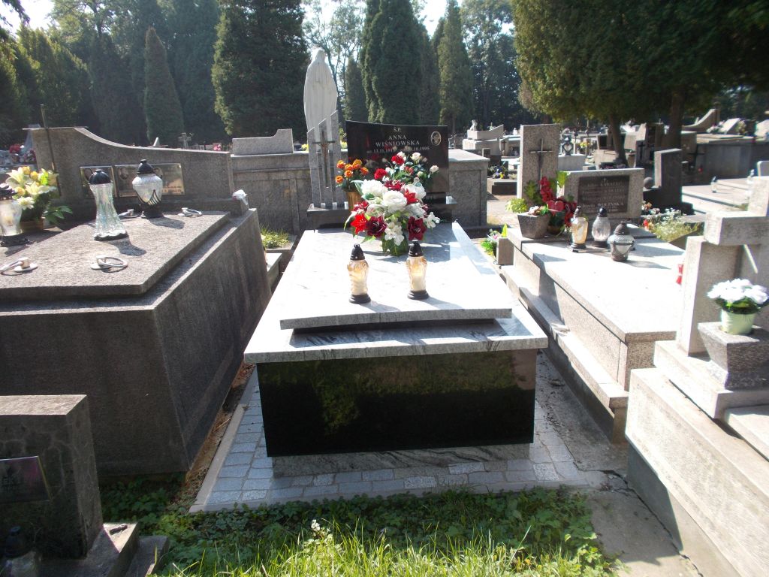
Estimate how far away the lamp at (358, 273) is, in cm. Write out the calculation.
Edges: (356, 243), (360, 304)
True size ≈ 26.7 cm
Size in the image = sqrt((360 - 356)^2 + (304 - 243)^2) = 61 px
Focal length ≈ 580 px
Depth = focal length * true size / size in the image = 580 * 26.7 / 61 = 253.9 cm
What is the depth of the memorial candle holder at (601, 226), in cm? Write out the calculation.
Edges: (604, 206), (598, 247)
True size ≈ 25.8 cm
Size in the image = sqrt((604 - 598)^2 + (247 - 206)^2) = 41 px
Depth = focal length * true size / size in the image = 580 * 25.8 / 41 = 365.0 cm
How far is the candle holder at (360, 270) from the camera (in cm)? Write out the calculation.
Edges: (356, 243), (360, 304)
True size ≈ 26.7 cm
Size in the image = sqrt((360 - 356)^2 + (304 - 243)^2) = 61 px
Depth = focal length * true size / size in the image = 580 * 26.7 / 61 = 253.9 cm
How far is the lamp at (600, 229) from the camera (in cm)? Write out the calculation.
Edges: (604, 206), (598, 247)
True size ≈ 25.8 cm
Size in the image = sqrt((604 - 598)^2 + (247 - 206)^2) = 41 px
Depth = focal length * true size / size in the image = 580 * 25.8 / 41 = 365.0 cm
